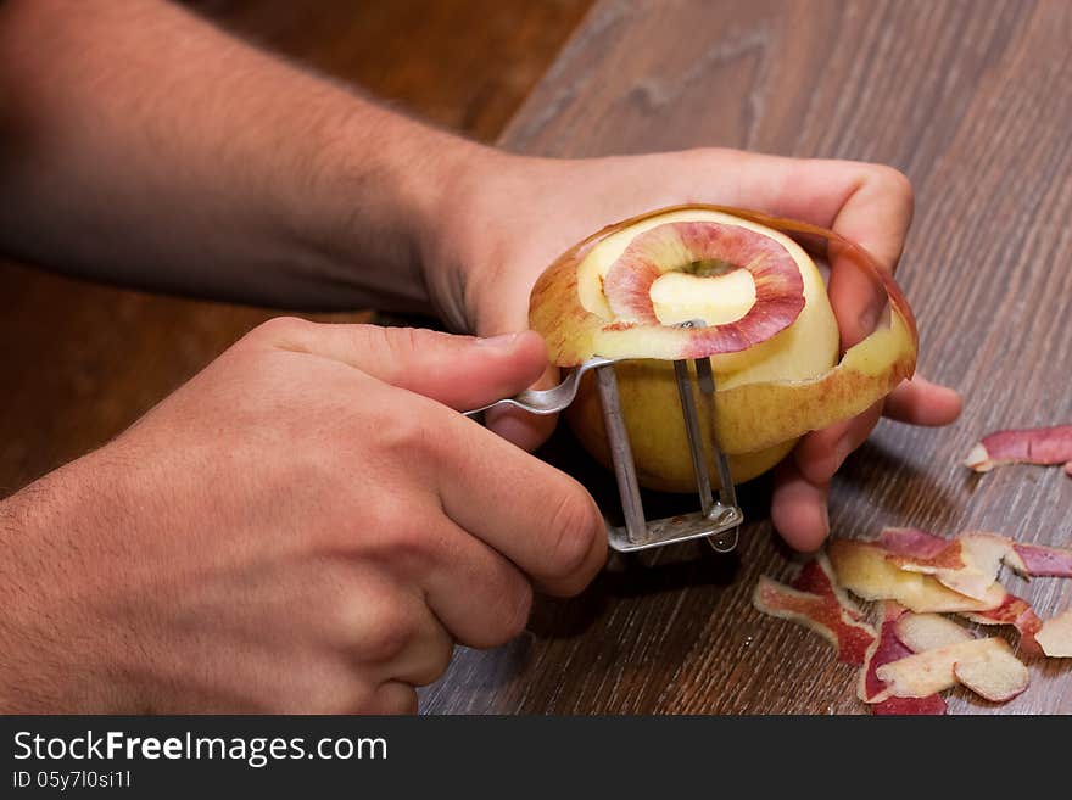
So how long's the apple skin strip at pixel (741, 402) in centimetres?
It measures roughly 10.2 cm.
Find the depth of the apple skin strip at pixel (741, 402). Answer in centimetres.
Around 49.8 cm.
